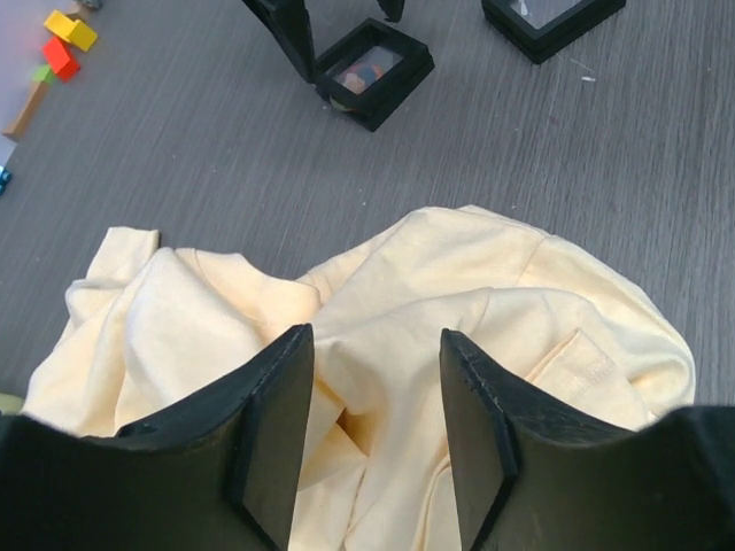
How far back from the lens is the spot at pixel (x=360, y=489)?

23.4cm

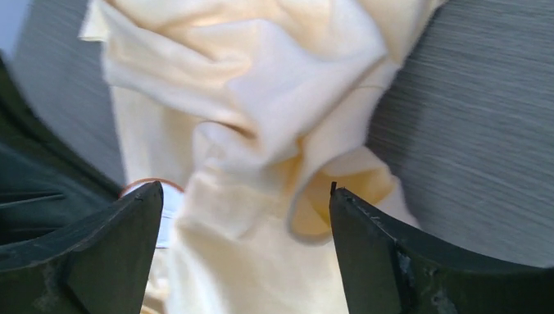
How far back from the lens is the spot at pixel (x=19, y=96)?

18.5cm

